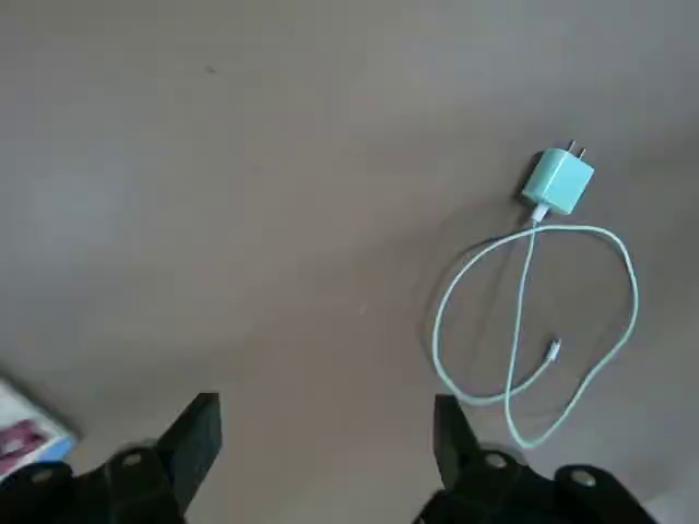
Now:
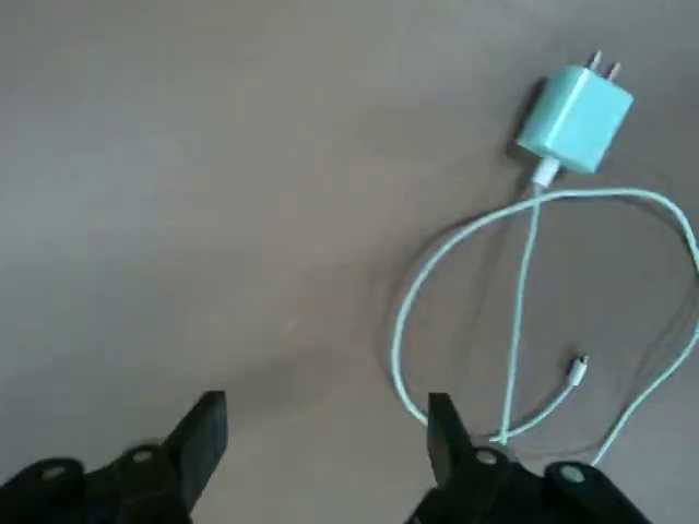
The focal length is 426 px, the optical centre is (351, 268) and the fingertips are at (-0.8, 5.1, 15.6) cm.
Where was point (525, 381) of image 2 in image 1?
[521, 356]
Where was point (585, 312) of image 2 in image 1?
[561, 308]
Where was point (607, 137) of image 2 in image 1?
[579, 192]
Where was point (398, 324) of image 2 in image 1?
[438, 313]
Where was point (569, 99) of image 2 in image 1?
[555, 168]
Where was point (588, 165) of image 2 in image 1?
[566, 209]
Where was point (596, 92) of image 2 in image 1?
[572, 165]
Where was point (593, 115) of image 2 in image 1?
[570, 178]
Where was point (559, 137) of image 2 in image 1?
[549, 190]
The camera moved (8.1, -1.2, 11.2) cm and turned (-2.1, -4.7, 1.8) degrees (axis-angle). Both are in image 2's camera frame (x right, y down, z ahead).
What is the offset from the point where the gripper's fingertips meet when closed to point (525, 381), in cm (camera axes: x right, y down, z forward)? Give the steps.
In image 1: (521, 356)
Lens distortion: small
With the camera's turn undone = (521, 356) rotated by (2.1, 4.7, -1.8) degrees = (564, 337)
Disparity in y = 337 − 381 = -44 px
Pixels from centre = 337 − 268 = 69 px
Depth = (focal length × move down − pixels from centre × move ahead) ÷ disparity = (426 × (-1.2) − 69 × 11.2) ÷ (-44) = (-511.2 − 772.8) ÷ (-44) = -1284 ÷ (-44) = 29.2 cm
Right of the camera = (x − centre x) × depth ÷ focal length = (525 − 351) × 29.2 ÷ 426 = 11.9 cm
Down from the camera = (y − centre y) × depth ÷ focal length = (381 − 268) × 29.2 ÷ 426 = 7.7 cm
Offset = (right, down, depth) − fingertips = (11.9, 7.7, 29.2) − (-0.8, 5.1, 15.6) = (12.7, 2.6, 13.6) cm
If I closed now, would that point be between the fingertips? no
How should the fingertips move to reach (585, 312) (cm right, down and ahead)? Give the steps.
In image 1: (561, 308)
Lens distortion: small
With the camera's turn undone = (561, 308) rotated by (2.1, 4.7, -1.8) degrees = (607, 286)
Disparity in y = 286 − 312 = -26 px
Pixels from centre = 286 − 268 = 18 px
Depth = (focal length × move down − pixels from centre × move ahead) ÷ disparity = (426 × (-1.2) − 18 × 11.2) ÷ (-26) = (-511.2 − 201.6) ÷ (-26) = -712.8 ÷ (-26) = 27.4 cm
Right of the camera ≈ 15.3 cm
Down from the camera ≈ 2.9 cm
Offset = (right, down, depth) − fingertips = (15.3, 2.9, 27.4) − (-0.8, 5.1, 15.6) = (16.1, -2.2, 11.8) cm
If I closed now, would that point be between the fingertips? no
